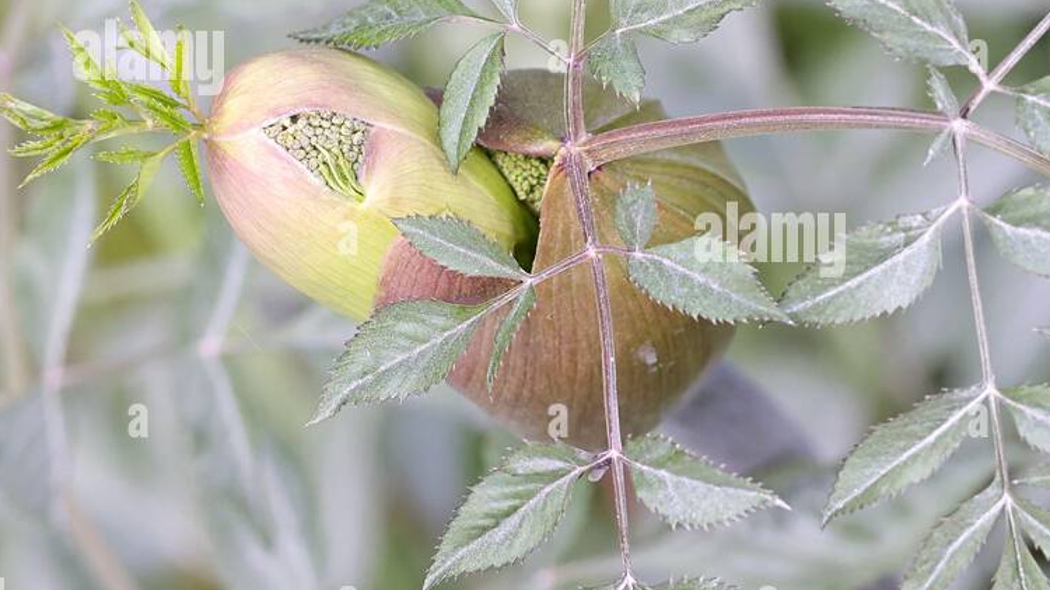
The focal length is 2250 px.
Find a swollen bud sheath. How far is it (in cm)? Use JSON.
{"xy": [510, 187], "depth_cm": 36.8}
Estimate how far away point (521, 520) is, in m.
0.358
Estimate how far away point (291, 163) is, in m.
0.343
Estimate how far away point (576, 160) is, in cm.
34.7
